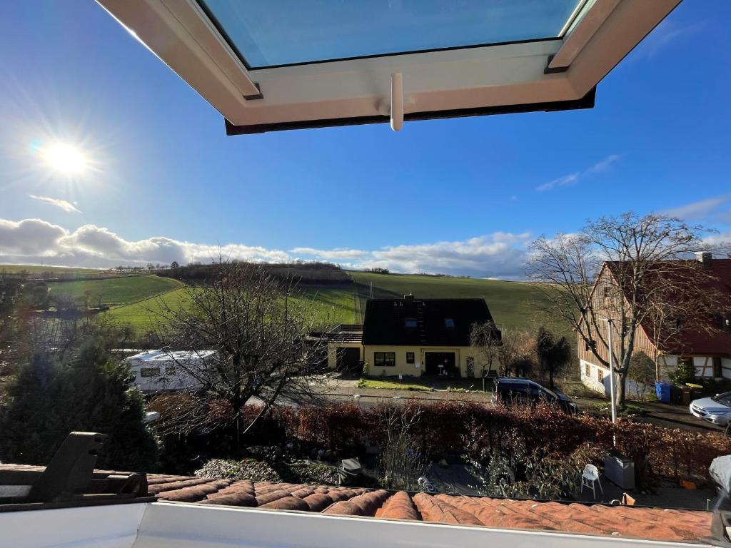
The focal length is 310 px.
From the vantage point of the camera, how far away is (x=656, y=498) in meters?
6.08

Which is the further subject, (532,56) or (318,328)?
(318,328)

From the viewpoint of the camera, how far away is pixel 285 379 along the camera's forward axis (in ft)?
23.9

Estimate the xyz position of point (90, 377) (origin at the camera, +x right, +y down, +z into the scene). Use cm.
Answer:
(-432, 163, 489)

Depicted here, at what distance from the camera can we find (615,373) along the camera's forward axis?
12070 millimetres

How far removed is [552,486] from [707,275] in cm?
1214

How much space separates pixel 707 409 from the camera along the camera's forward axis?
933cm

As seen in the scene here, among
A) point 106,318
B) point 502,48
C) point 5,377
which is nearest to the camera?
point 502,48

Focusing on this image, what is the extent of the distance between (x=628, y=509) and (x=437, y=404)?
692 centimetres

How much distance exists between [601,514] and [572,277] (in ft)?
46.8

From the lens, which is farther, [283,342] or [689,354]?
[689,354]

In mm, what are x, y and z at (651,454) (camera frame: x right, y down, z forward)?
(6137, 3869, 6695)

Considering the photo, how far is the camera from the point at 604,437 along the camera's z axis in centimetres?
681

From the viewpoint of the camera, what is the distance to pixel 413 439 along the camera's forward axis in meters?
7.64

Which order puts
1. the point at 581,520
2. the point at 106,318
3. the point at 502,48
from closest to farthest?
the point at 502,48 < the point at 581,520 < the point at 106,318

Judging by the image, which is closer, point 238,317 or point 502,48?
point 502,48

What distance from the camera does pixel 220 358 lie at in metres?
7.41

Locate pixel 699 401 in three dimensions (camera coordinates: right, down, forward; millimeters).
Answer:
(10463, 3986, 9758)

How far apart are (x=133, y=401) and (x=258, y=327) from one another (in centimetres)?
282

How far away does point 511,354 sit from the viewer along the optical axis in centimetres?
1670

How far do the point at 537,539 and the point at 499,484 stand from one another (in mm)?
6378

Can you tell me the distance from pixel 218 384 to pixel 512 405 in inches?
292

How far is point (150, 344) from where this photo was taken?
10711mm
